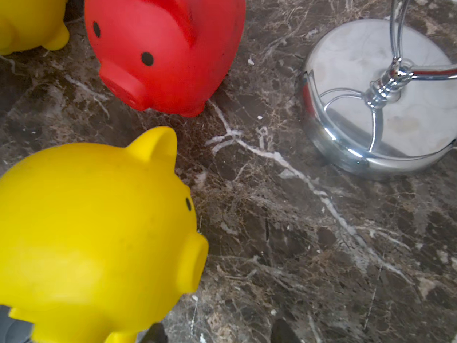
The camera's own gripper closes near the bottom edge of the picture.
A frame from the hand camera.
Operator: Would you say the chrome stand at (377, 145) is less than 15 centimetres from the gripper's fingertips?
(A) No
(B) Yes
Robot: A
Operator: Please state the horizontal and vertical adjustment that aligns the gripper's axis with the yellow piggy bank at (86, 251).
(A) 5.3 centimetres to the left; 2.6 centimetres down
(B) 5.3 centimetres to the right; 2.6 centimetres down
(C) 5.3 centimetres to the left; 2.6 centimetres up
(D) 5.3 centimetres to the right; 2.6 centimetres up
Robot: C
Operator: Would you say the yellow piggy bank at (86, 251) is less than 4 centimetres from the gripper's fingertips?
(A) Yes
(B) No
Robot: B
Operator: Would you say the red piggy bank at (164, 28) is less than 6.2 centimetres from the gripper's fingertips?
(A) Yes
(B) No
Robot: B
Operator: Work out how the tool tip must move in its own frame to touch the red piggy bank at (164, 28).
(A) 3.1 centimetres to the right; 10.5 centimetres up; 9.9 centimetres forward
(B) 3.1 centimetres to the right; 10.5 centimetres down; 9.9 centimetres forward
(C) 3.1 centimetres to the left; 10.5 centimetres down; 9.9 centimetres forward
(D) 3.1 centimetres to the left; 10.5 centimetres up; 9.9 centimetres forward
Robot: D
